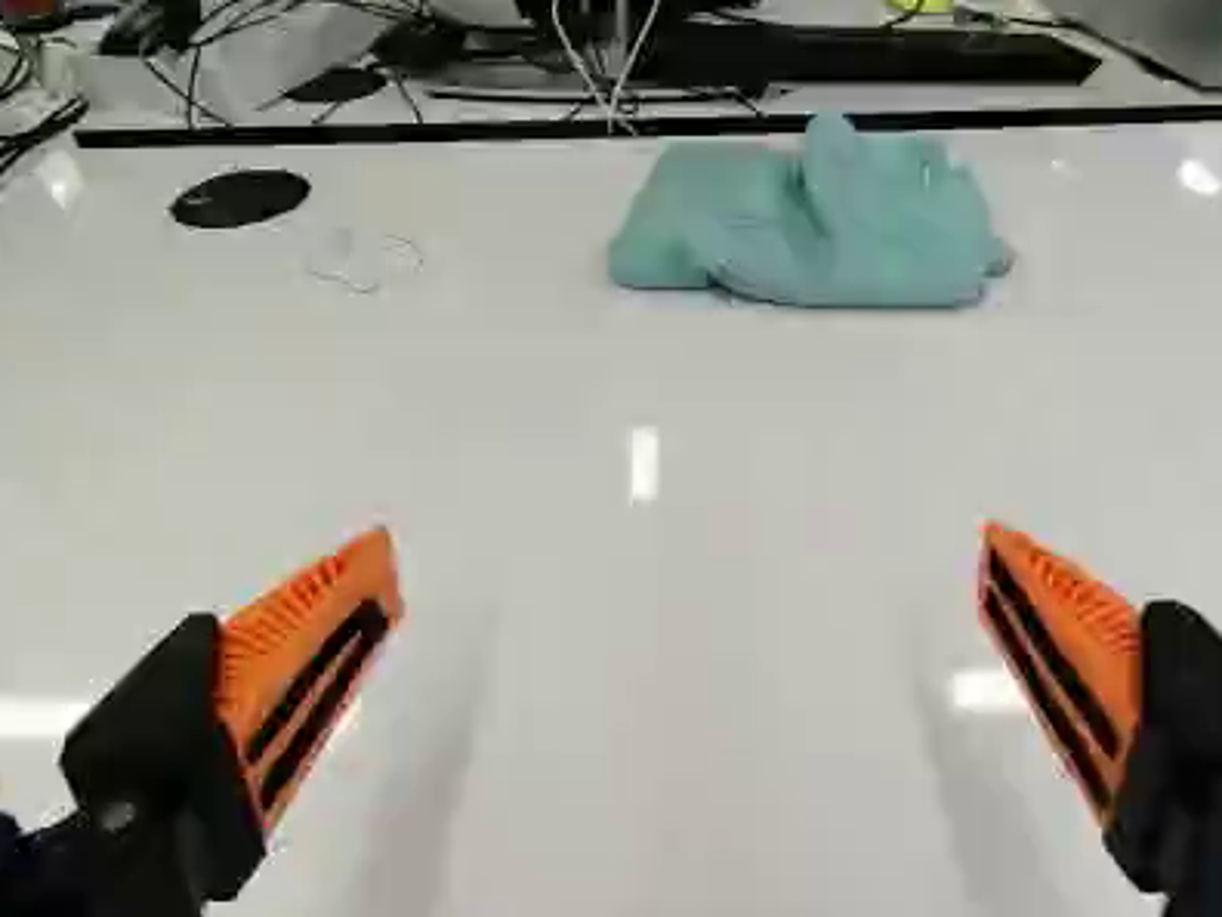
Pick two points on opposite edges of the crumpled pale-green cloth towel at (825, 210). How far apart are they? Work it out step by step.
True span ≈ 23.9 cm
Edge pixels: (629, 205), (993, 216)
Apparent span = √((993 - 629)² + (216 - 205)²) = 364 px
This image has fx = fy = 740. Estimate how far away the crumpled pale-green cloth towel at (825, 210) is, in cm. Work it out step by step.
Distance from the camera = focal length × true span / apparent span = 740 × 23.9 / 364 = 48.6 cm
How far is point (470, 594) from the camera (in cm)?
26.2
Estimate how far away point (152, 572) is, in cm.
26.3
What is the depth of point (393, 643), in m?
0.246
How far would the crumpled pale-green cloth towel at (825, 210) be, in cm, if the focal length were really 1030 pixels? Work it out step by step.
Distance from the camera = focal length × true span / apparent span = 1030 × 23.9 / 364 = 67.6 cm
